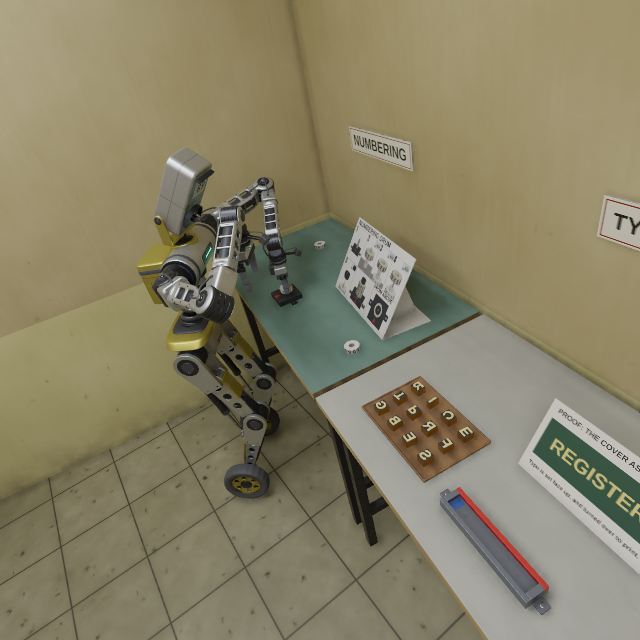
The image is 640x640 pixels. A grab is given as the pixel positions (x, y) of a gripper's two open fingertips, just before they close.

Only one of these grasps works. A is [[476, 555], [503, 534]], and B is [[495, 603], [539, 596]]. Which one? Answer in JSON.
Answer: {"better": "A", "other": "finger_hits_object"}

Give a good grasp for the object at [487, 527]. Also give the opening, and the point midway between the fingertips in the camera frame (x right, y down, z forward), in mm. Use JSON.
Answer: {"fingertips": [[477, 557], [507, 537]], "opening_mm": 80, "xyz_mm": [359, 473, 942]}

